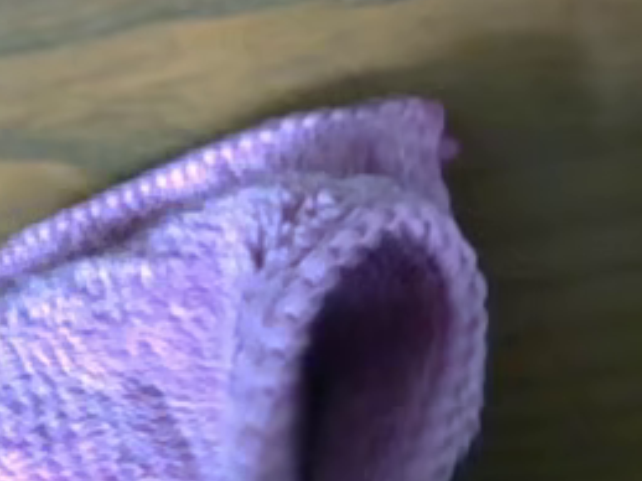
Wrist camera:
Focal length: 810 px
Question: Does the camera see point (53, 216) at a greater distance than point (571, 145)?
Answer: yes

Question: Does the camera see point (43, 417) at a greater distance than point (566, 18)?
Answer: yes

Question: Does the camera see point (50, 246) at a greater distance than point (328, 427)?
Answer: yes

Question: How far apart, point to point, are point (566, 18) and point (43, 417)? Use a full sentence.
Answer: The distance of point (566, 18) from point (43, 417) is about 8.4 centimetres.

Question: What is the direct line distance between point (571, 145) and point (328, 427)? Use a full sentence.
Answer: As the crow flies, point (571, 145) to point (328, 427) is 3.9 centimetres.

